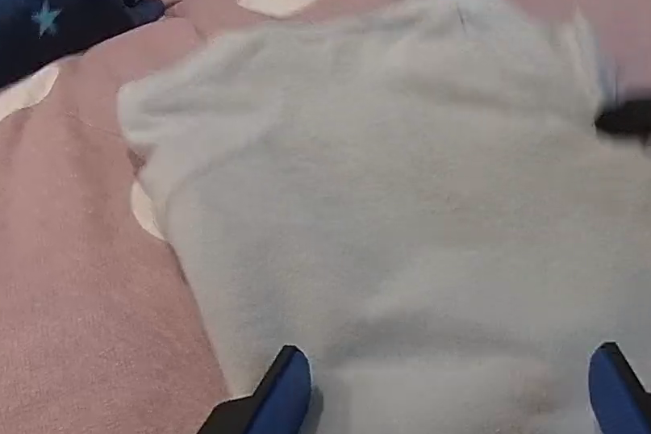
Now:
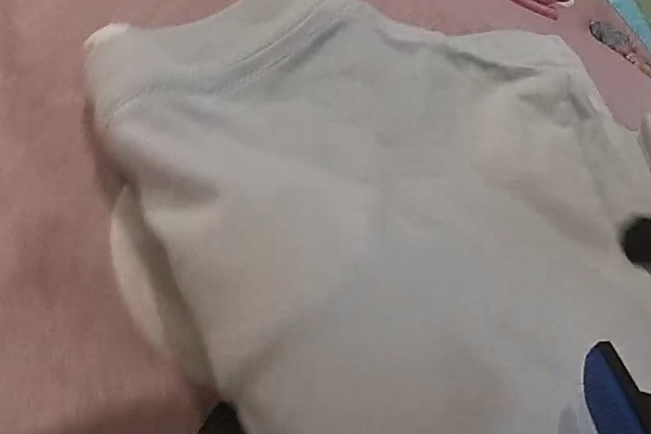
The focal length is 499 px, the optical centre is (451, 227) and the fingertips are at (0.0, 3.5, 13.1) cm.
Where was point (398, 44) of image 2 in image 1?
[309, 40]
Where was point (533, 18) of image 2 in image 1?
out of view
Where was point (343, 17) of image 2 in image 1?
[260, 42]
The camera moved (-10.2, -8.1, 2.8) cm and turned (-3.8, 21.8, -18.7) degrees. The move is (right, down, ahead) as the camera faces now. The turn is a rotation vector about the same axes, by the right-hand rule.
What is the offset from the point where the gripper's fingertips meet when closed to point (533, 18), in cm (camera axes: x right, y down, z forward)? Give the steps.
Match in image 1: out of view, so can't triangulate
Estimated depth ≈ 31.2 cm
Right of the camera ≈ 5.6 cm
Down from the camera ≈ -14.1 cm
From the fingertips = (right, down, depth) − fingertips = (5.6, -14.1, 31.2) − (0.0, 3.5, 13.1) = (5.6, -17.6, 18.1) cm
Would closing now pinch that exact spot? no
